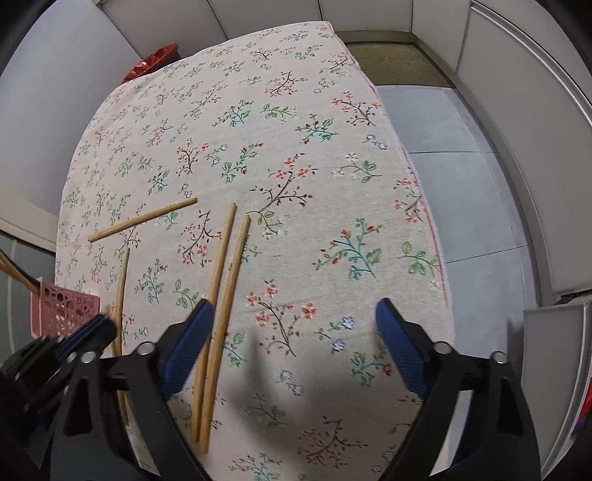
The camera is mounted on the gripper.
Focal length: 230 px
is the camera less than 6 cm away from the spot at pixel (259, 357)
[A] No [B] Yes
A
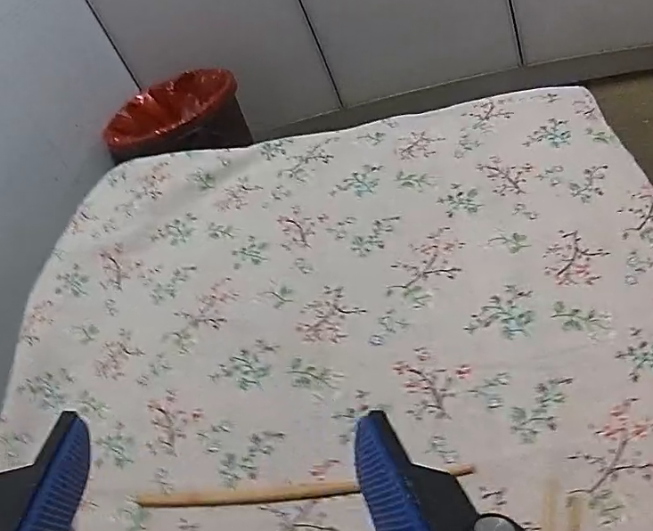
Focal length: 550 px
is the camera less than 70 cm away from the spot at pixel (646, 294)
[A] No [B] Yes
B
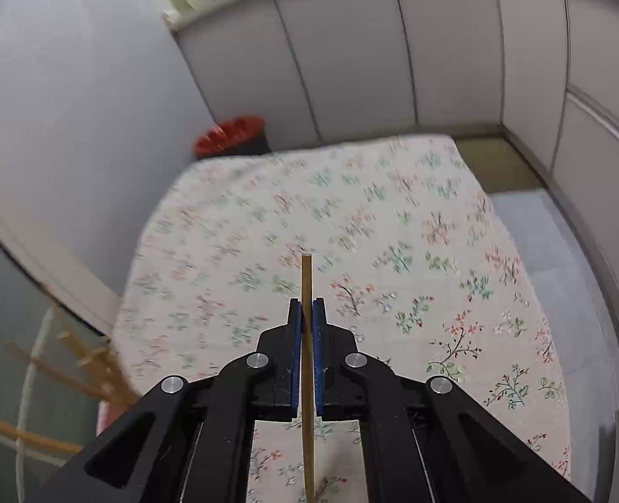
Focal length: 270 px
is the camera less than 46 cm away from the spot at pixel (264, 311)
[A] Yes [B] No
A
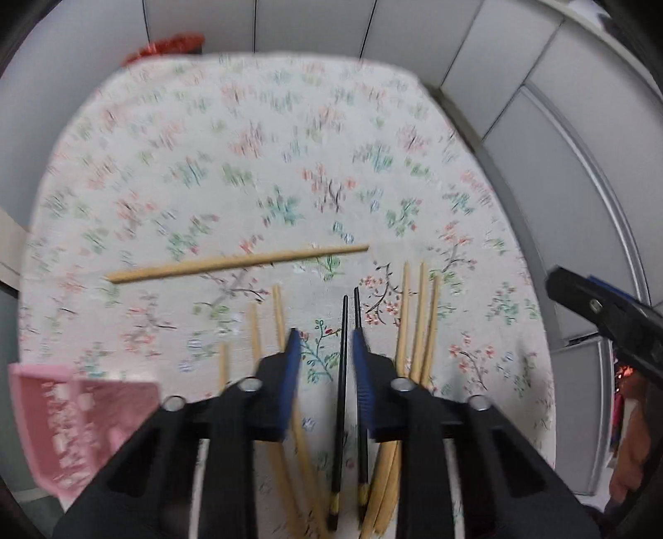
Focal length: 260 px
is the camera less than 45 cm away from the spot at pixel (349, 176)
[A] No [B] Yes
B
